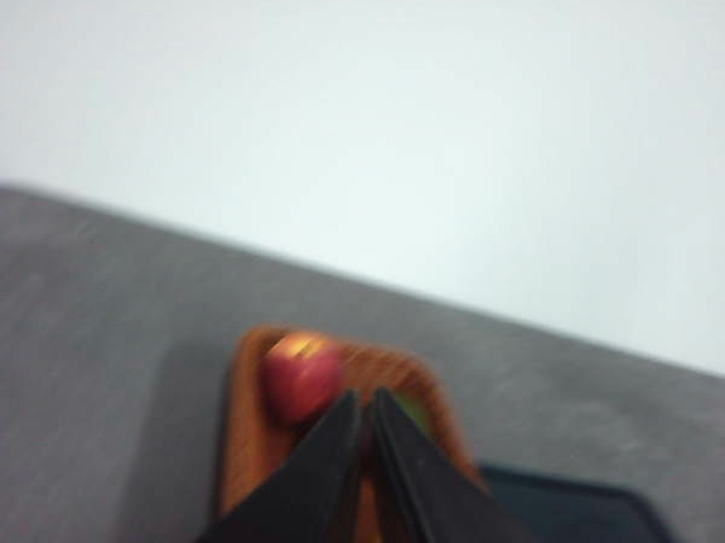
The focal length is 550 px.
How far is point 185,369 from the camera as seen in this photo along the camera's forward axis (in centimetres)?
52.0

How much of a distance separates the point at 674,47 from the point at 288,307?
63.2 centimetres

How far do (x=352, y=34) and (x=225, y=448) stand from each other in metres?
0.51

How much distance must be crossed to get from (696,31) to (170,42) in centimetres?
69.1

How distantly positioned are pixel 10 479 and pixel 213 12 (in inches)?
21.16

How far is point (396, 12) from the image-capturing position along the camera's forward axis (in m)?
0.69

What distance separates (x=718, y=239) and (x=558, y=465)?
557 mm

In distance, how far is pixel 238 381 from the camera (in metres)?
0.43

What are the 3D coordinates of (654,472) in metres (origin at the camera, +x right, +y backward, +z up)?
(0.352, -0.662, -0.243)

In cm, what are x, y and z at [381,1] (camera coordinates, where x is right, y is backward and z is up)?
(2.3, -67.7, 33.2)

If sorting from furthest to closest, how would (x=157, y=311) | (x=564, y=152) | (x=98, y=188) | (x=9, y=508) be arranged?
(x=564, y=152) → (x=98, y=188) → (x=157, y=311) → (x=9, y=508)

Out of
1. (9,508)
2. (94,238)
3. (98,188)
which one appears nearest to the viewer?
(9,508)

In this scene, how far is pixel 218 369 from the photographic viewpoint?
1.762 feet

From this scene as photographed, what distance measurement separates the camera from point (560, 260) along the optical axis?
0.89 meters

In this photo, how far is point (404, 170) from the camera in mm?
780

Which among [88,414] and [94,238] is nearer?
[88,414]

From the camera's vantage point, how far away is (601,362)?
91.3cm

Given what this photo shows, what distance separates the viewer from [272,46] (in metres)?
0.68

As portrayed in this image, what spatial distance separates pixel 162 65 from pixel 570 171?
1.906 ft

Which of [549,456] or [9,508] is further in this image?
[549,456]

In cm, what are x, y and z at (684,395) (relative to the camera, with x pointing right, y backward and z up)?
(53.9, -91.9, -20.8)

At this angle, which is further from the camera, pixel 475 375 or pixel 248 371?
pixel 475 375

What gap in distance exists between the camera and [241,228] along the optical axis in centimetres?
78.7
